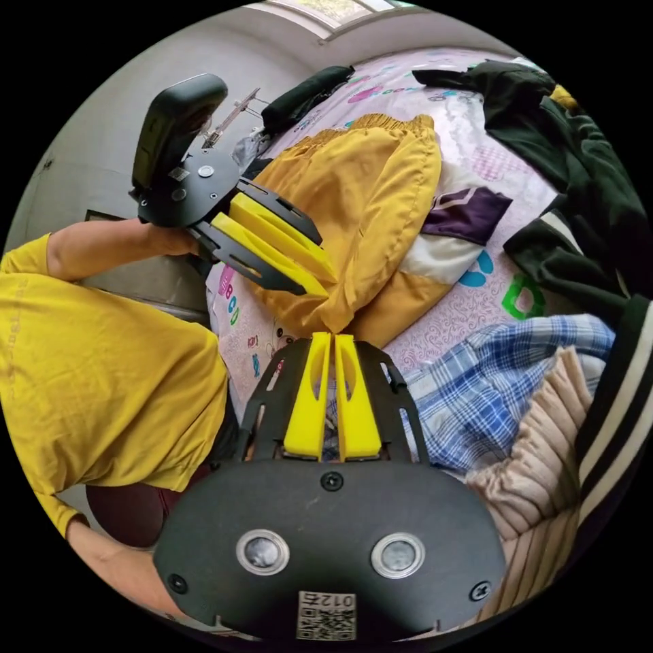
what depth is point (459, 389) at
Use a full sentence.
The distance from the camera to point (459, 389) is 10.4 cm.

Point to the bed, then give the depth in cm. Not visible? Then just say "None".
(469, 299), 14.2 cm

